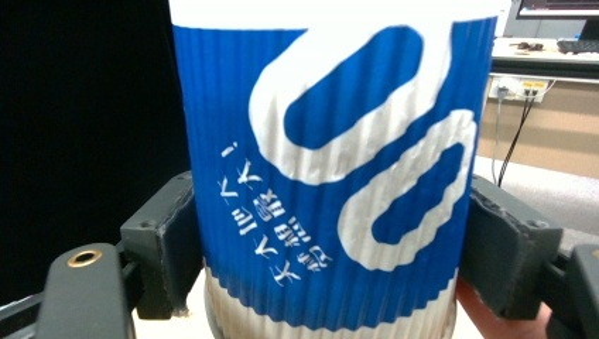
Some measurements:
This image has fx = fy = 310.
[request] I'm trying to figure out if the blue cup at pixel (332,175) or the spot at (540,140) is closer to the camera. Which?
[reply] The blue cup at pixel (332,175)
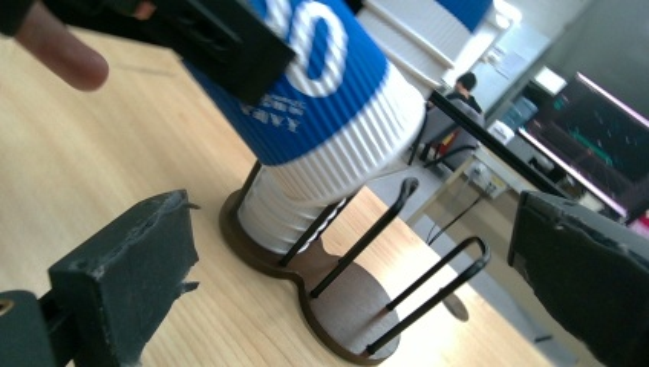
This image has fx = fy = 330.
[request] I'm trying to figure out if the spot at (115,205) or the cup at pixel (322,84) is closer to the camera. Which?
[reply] The cup at pixel (322,84)
